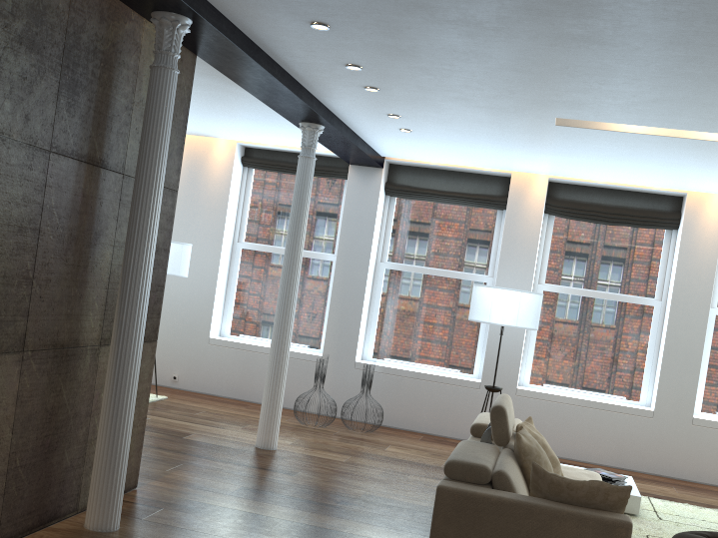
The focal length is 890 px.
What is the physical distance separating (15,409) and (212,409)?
511 cm

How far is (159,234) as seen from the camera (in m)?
5.70

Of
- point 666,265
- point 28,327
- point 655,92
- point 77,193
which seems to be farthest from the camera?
point 666,265

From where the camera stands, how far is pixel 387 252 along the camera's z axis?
10.4m

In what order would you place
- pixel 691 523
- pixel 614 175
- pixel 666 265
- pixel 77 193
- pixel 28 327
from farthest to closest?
pixel 666 265, pixel 614 175, pixel 691 523, pixel 77 193, pixel 28 327

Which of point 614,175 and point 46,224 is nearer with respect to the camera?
point 46,224

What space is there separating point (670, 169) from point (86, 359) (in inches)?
218

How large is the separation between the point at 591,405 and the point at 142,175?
6.21 m

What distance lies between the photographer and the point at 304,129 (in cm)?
782

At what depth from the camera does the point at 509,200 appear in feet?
32.1

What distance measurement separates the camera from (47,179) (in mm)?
4404

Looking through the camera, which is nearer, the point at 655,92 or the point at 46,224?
the point at 46,224

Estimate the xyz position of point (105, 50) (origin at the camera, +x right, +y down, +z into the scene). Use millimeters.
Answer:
(-1358, -1169, 4784)

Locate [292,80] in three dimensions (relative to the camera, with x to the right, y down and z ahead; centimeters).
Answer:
(-49, -138, 653)

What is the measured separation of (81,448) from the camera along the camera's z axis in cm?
507

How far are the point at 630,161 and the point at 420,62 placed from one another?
3152 millimetres

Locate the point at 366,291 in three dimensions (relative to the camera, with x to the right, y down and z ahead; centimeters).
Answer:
(9, 27, 1014)

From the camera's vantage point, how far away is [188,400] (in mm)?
9788

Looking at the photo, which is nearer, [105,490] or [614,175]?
[105,490]

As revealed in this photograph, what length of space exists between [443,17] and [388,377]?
5915mm

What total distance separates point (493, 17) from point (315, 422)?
19.5 ft

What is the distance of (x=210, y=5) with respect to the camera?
4.98 metres

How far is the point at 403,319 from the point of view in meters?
10.3
